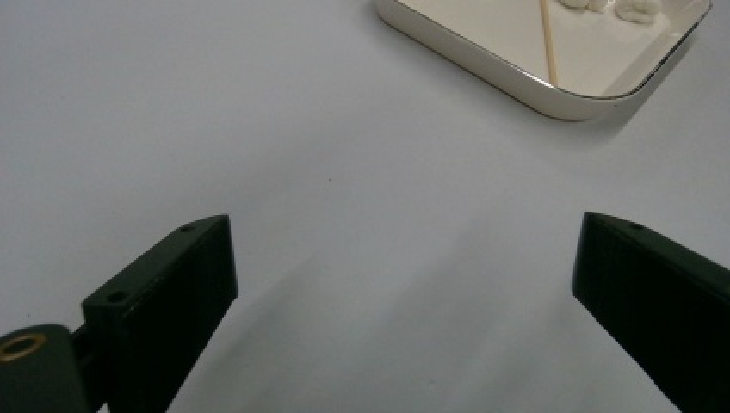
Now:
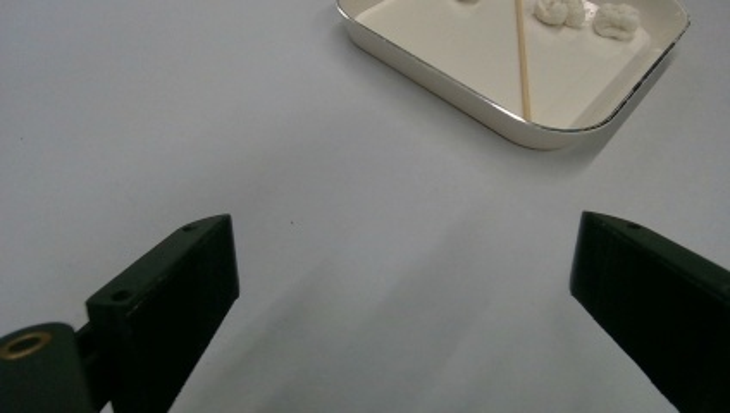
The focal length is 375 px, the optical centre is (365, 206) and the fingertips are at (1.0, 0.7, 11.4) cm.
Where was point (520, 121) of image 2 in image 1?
[551, 88]
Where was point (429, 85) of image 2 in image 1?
[459, 57]
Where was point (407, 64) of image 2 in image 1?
[438, 37]
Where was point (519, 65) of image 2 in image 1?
[544, 42]
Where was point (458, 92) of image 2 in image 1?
[489, 61]
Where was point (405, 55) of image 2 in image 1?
[437, 28]
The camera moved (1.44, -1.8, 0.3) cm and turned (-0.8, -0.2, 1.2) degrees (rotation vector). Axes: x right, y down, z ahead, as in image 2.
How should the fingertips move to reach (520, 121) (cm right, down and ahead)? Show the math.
In image 1: (551, 88)
Lens distortion: small
Without the rotation = (551, 88) rotated by (0.8, 0.2, -1.2) degrees = (551, 78)
Disparity in y = 78 - 121 = -43 px
Pixels from centre = 78 - 206 = -128 px
Depth = (focal length * move down - pixels from centre * move ahead) / disparity = (375 * (-1.8) - (-128) * 0.3) / (-43) = (-675 - (-38.4)) / (-43) = -636.6 / (-43) = 14.8 cm
Right of the camera = (x - centre x) * depth / focal length = (520 - 365) * 14.8 / 375 = 6.1 cm
Down from the camera = (y - centre y) * depth / focal length = (121 - 206) * 14.8 / 375 = -3.4 cm
Offset = (right, down, depth) - fingertips = (6.1, -3.4, 14.8) - (1.0, 0.7, 11.4) = (5.1, -4.1, 3.4) cm
If I closed now, would that point be between the fingertips? no
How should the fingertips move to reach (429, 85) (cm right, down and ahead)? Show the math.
In image 1: (459, 57)
Lens distortion: small
Without the rotation = (459, 57) rotated by (0.8, 0.2, -1.2) degrees = (458, 49)
Disparity in y = 49 - 85 = -36 px
Pixels from centre = 49 - 206 = -157 px
Depth = (focal length * move down - pixels from centre * move ahead) / disparity = (375 * (-1.8) - (-157) * 0.3) / (-36) = (-675 - (-47.1)) / (-36) = -627.9 / (-36) = 17.4 cm
Right of the camera = (x - centre x) * depth / focal length = (429 - 365) * 17.4 / 375 = 3.0 cm
Down from the camera = (y - centre y) * depth / focal length = (85 - 206) * 17.4 / 375 = -5.6 cm
Offset = (right, down, depth) - fingertips = (3.0, -5.6, 17.4) - (1.0, 0.7, 11.4) = (2.0, -6.3, 6.0) cm
If I closed now, would that point be between the fingertips? no
